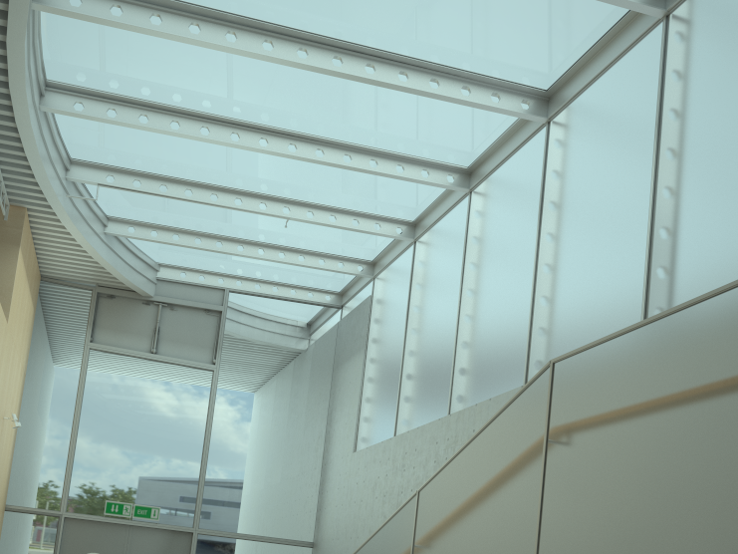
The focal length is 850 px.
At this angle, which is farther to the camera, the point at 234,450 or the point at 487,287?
the point at 234,450

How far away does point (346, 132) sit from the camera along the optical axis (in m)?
9.37

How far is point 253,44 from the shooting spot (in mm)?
7709

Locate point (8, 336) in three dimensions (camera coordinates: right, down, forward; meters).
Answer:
(-4.28, 0.70, 10.20)

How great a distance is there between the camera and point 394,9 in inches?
292

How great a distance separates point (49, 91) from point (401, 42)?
3487 mm

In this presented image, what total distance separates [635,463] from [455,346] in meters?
6.25

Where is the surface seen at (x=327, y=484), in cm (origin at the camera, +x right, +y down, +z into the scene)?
(-67, 325, 1315)

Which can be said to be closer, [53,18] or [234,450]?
[53,18]

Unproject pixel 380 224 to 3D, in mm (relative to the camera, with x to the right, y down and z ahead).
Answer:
(154, -630, 11474)

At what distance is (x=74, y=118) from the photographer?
371 inches

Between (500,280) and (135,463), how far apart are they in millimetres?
6987

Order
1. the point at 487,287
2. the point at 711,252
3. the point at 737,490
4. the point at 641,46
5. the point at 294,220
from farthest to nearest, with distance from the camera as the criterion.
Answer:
the point at 294,220 → the point at 487,287 → the point at 641,46 → the point at 711,252 → the point at 737,490

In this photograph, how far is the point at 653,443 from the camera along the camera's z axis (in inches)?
120

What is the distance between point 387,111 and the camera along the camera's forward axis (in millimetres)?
8927

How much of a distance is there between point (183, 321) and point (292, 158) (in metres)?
5.16

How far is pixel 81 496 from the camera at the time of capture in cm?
1238

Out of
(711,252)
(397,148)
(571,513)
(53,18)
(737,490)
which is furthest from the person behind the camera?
(397,148)

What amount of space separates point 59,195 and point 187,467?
190 inches

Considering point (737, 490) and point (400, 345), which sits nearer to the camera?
point (737, 490)

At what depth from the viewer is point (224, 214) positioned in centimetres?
1172

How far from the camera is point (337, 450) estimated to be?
512 inches

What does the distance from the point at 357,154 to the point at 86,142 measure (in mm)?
2990
